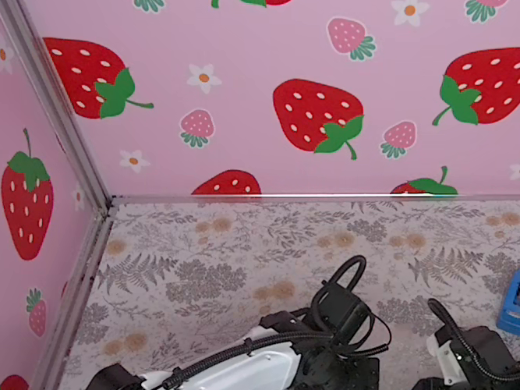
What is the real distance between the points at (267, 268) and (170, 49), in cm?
43.7
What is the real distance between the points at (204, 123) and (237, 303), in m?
0.36
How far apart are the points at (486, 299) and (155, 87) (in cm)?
74.2
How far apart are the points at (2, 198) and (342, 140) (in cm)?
61.7
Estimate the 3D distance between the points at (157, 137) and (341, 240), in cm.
42.4
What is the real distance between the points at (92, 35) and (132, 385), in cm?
75.4
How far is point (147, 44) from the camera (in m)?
0.99
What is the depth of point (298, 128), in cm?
114.6
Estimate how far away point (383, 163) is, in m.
1.20
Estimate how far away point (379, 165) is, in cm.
120.5
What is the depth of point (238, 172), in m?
1.24
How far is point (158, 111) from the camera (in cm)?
110.6
